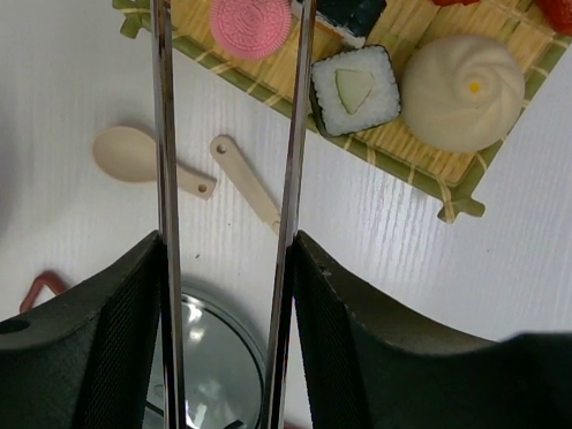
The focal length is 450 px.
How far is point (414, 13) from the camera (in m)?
0.242
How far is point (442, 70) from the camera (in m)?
0.213
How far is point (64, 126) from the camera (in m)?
0.282
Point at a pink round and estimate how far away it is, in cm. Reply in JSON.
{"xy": [251, 13], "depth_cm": 24.2}
